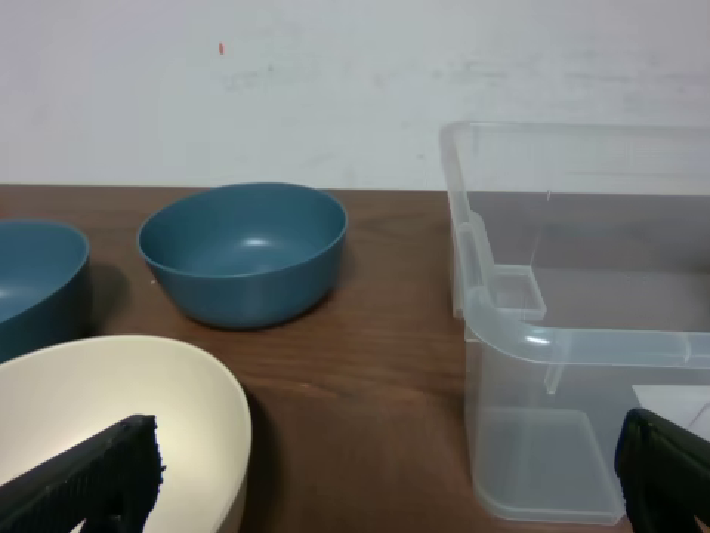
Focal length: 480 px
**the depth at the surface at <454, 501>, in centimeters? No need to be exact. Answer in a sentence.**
The estimated depth of the surface at <454, 501> from the camera is 25cm.

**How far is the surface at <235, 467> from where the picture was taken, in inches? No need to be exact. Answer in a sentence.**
The range from the camera to the surface at <235, 467> is 9in.

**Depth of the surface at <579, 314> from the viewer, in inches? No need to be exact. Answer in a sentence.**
Relative to the camera, the surface at <579, 314> sits at a depth of 15in.

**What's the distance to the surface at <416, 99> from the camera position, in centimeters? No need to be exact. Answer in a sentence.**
Relative to the camera, the surface at <416, 99> sits at a depth of 55cm.

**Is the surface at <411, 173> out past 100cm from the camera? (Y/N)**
N

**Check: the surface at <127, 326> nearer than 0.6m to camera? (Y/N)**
Y

